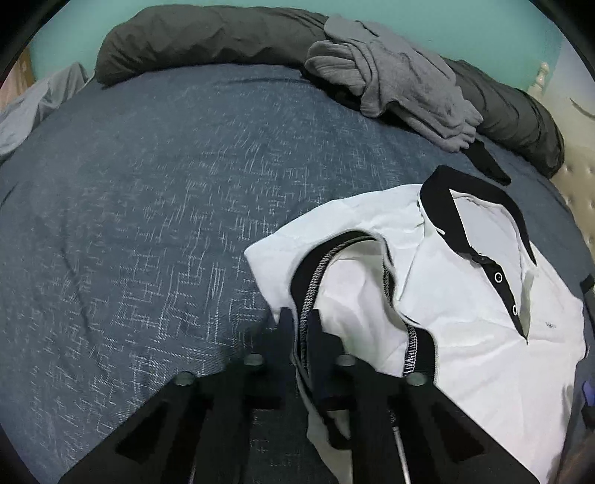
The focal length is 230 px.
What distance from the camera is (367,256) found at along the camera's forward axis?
5.91 inches

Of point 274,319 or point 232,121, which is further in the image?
point 232,121

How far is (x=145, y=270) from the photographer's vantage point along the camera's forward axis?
134 mm

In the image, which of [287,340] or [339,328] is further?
[339,328]

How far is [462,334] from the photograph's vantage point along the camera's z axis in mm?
134

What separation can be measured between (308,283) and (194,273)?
0.07m

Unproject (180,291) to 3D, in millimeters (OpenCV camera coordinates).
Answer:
(-75, 24, 132)

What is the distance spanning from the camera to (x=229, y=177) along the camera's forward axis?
0.630 ft

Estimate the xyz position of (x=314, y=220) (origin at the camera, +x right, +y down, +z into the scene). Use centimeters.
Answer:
(1.2, -2.3, 16.3)

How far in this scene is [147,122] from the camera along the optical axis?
0.24 metres

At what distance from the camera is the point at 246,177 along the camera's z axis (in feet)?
0.64

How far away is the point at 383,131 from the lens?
31.0cm

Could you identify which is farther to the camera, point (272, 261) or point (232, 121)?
point (232, 121)

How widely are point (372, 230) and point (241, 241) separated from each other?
9.8 centimetres

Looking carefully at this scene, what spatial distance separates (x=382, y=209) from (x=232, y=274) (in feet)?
0.43

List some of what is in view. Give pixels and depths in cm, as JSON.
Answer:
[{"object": "sleeve cuff", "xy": [309, 283], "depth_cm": 13.2}]

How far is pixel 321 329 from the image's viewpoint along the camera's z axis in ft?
0.33

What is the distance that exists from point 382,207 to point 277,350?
15.1 centimetres
